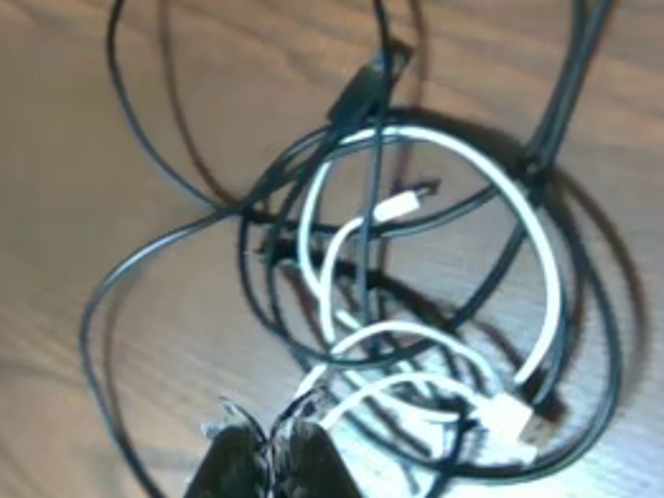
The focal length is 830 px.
<question>Estimate depth: the surface at <309, 306>.</question>
<answer>Roughly 372 mm from the viewpoint.</answer>
<question>From the camera, how far is the surface at <143, 240>?</question>
<answer>I'd say 412 mm.</answer>
<question>How do the surface at <169, 6> and the surface at <586, 191> compare, which is closer to the camera?</question>
<answer>The surface at <586, 191> is closest.</answer>
<question>From where this photo was taken, how far away is the surface at <497, 148>?</question>
<answer>It's about 331 mm away.</answer>
<question>At what distance from the camera does the surface at <382, 257> appear?</question>
<answer>About 355 mm.</answer>
<question>How far is the surface at <619, 321> from me, looking through this camera?</question>
<answer>The surface at <619, 321> sits about 315 mm away.</answer>
